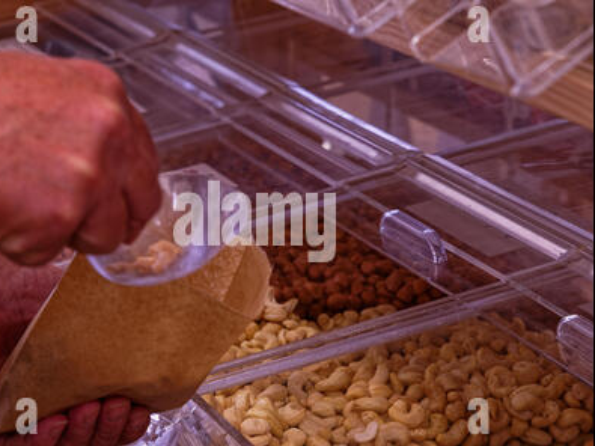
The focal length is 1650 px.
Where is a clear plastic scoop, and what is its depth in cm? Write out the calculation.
Pixel: (161, 240)
Edges: (122, 284), (214, 180)
Apparent size = √((214 - 122)² + (284 - 180)²) = 139 px
Actual size ≈ 7.0 cm
Depth = focal length · actual size / apparent size = 1650 · 7.0 / 139 = 83.1 cm
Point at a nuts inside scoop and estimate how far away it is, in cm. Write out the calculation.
Pixel: (149, 259)
Edges: (112, 273), (181, 249)
Apparent size = √((181 - 112)² + (273 - 249)²) = 73 px
Actual size ≈ 3.7 cm
Depth = focal length · actual size / apparent size = 1650 · 3.7 / 73 = 83.6 cm
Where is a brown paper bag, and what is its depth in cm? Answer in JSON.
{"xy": [127, 339], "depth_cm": 88.6}
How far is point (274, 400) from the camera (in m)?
1.045
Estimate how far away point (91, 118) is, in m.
0.756
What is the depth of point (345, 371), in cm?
106.2
